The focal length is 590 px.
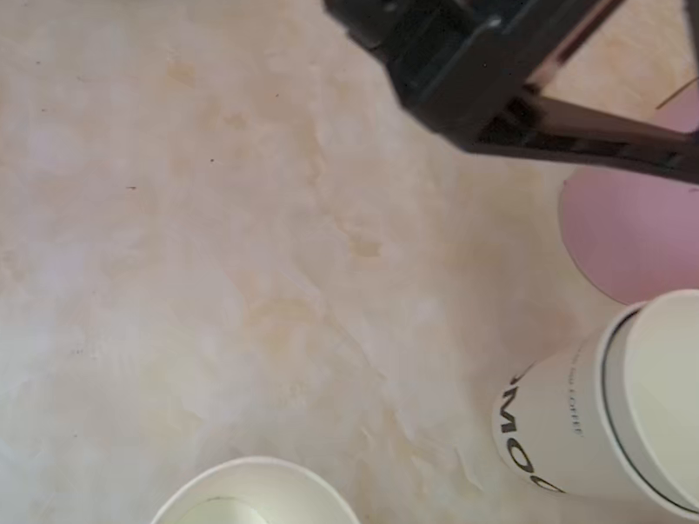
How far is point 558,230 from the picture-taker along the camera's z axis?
0.43m

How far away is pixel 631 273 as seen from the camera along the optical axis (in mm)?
398

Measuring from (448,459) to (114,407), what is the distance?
0.624 ft

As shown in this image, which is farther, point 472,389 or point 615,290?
point 615,290

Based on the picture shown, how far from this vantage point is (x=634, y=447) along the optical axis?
0.25m

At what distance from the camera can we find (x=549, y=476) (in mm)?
326

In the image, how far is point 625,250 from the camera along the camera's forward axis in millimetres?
391

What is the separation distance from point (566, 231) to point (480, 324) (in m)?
0.10

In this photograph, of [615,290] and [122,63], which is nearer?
[122,63]

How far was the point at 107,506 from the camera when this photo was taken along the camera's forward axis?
28.5 cm

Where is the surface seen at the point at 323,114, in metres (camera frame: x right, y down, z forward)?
(-0.019, -0.097, 0.400)

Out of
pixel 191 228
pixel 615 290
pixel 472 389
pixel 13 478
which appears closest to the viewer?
pixel 13 478

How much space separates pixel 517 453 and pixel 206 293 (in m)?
0.19

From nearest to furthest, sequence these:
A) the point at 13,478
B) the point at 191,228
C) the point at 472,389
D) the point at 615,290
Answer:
1. the point at 13,478
2. the point at 191,228
3. the point at 472,389
4. the point at 615,290

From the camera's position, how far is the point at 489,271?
0.40 metres

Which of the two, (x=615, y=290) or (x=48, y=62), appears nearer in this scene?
(x=48, y=62)

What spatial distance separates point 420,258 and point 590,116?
25.6 cm

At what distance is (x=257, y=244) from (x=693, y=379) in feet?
0.75

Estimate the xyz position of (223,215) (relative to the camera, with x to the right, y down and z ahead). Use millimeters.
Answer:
(-79, -28, 353)

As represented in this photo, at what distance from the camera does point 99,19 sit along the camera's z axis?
1.209ft

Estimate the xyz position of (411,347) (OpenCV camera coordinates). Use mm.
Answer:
(36, 47, 366)

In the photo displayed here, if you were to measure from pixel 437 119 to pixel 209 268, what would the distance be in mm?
249

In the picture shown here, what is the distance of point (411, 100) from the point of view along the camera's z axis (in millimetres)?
115
